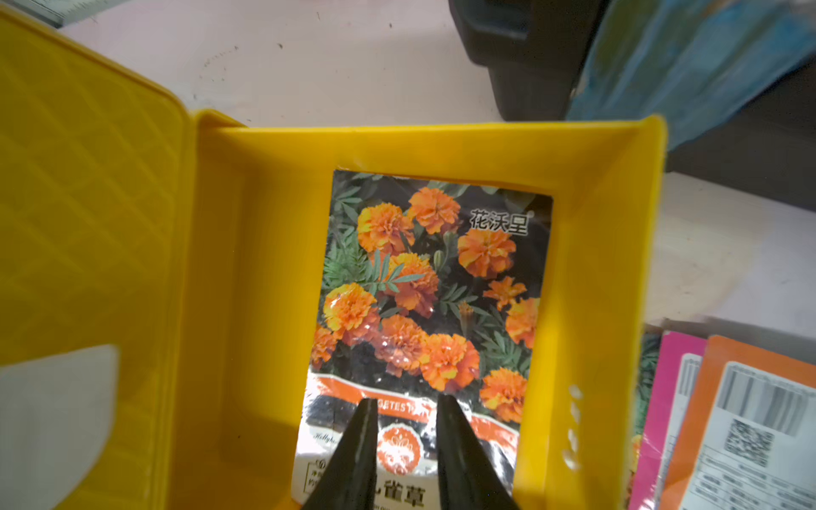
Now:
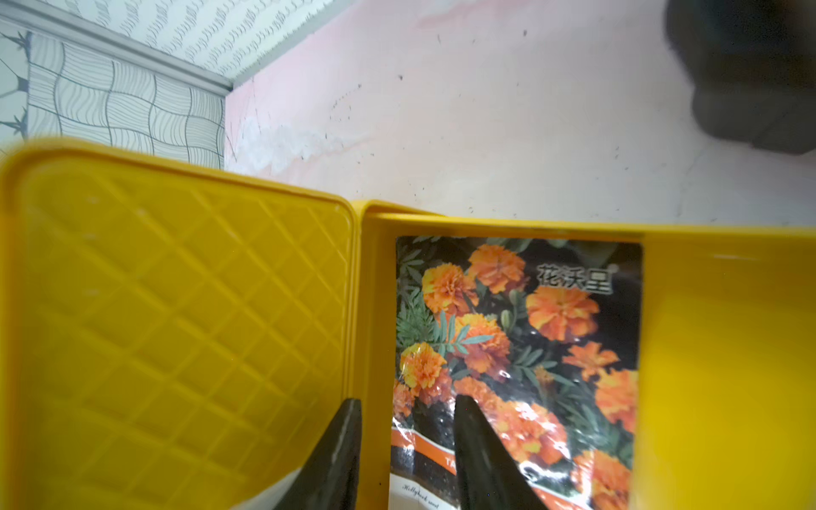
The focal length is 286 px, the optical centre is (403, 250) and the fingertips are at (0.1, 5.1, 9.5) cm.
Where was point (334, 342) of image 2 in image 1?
[159, 236]
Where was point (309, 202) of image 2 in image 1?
[125, 82]
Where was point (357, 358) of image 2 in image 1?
[192, 262]
